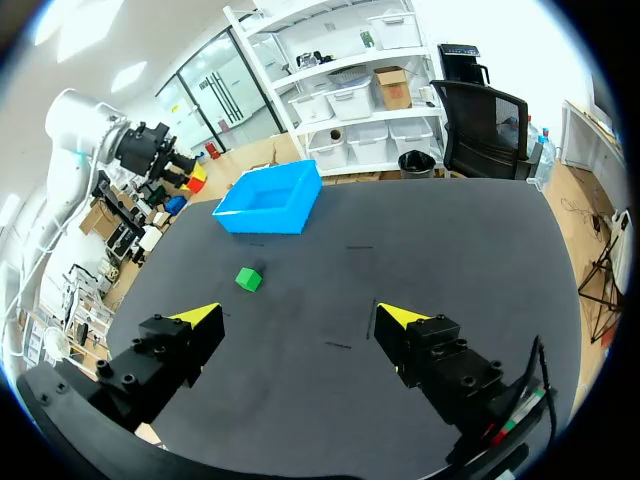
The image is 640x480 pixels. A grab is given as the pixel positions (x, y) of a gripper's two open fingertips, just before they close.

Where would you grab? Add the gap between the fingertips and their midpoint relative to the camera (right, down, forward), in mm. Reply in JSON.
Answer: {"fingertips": [[249, 265], [254, 301]], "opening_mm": 83, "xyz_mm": [-102, 88, 369]}

